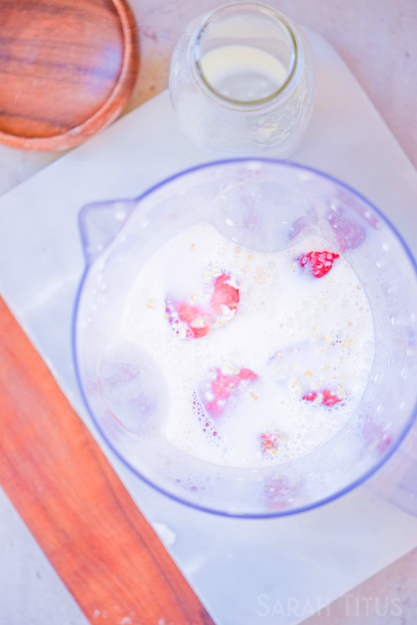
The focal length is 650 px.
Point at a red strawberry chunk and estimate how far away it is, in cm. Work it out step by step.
Location: (207, 315)
Endpoints: (173, 328), (238, 291)
Size in the image = sqrt((238 - 173)**2 + (328 - 291)**2) = 75 px
Actual size ~ 3.3 cm
Distance = focal length * actual size / size in the image = 650 * 3.3 / 75 = 28.6 cm
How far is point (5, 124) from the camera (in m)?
0.294
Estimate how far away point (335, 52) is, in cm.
29.0
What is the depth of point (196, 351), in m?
0.287
